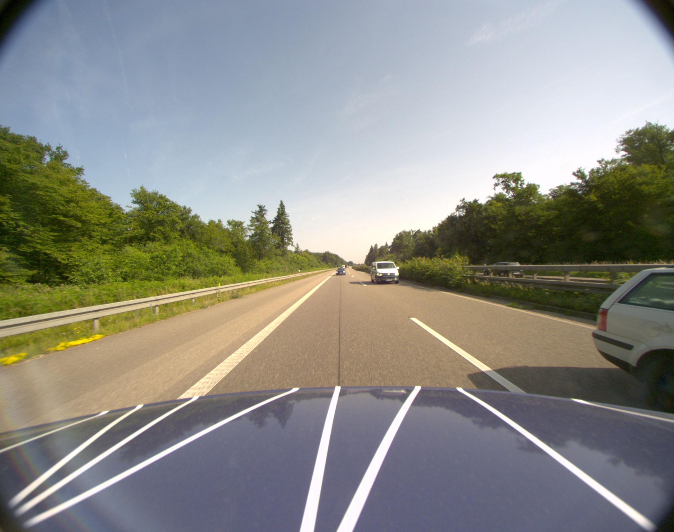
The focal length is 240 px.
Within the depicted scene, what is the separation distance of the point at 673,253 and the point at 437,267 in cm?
2721

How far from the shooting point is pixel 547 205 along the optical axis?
46129 mm

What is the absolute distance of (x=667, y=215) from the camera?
27.6m

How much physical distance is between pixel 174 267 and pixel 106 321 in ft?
86.6

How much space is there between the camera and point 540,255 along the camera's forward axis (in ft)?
136

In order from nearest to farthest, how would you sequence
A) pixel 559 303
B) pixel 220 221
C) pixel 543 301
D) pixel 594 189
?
pixel 559 303 → pixel 543 301 → pixel 594 189 → pixel 220 221

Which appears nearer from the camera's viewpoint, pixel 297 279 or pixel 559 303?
pixel 559 303

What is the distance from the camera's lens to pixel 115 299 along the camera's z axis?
893cm

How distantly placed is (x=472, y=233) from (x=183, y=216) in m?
78.1

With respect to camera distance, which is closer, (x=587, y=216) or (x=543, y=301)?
(x=543, y=301)

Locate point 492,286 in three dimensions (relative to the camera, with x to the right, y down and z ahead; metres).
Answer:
(7.72, 0.89, 11.81)

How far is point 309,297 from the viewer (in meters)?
13.2

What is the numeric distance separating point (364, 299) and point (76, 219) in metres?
30.2

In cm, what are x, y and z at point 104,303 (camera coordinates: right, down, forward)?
(-730, 107, 738)

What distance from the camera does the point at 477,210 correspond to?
55.6m

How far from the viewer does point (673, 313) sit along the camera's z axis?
2720 mm

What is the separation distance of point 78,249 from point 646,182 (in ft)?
206

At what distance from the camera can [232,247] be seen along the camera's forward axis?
58.8m

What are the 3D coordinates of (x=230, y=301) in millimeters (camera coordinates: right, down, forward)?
(-5705, 1759, 12540)

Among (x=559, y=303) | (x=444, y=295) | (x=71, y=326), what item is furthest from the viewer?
(x=444, y=295)

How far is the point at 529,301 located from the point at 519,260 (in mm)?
50866

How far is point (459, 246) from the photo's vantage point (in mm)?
61020

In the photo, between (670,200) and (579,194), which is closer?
(670,200)
